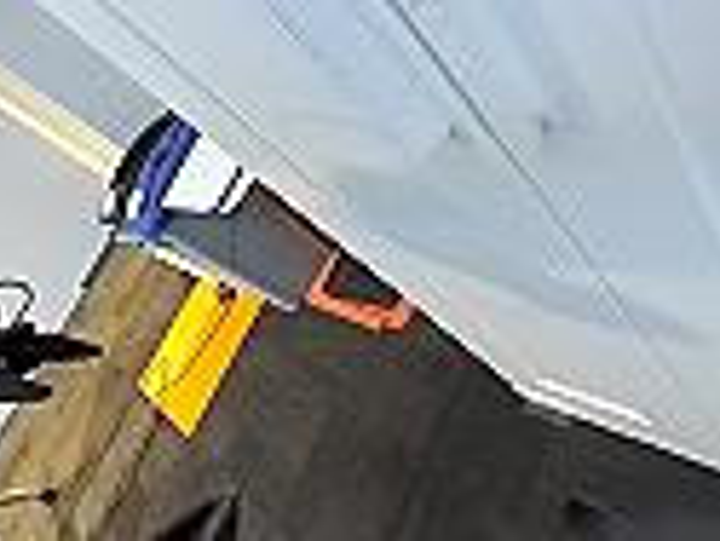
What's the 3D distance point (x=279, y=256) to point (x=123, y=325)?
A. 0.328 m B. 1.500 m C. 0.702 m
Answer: B
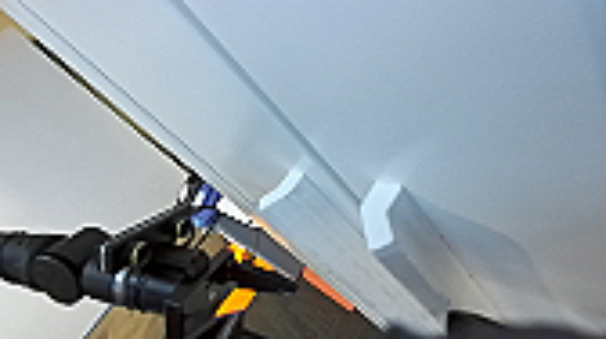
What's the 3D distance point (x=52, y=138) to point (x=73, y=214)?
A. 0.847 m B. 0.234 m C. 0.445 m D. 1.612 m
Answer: C
